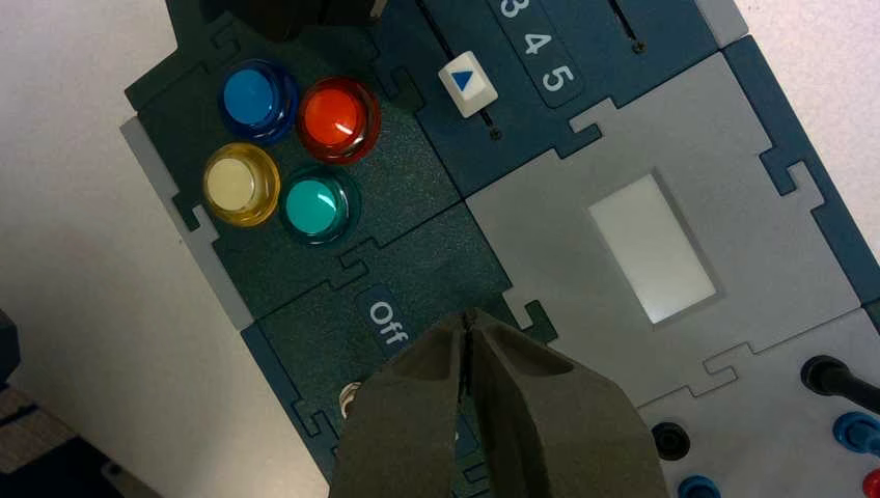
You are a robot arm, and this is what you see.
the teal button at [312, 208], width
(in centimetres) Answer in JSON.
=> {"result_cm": 2.0}
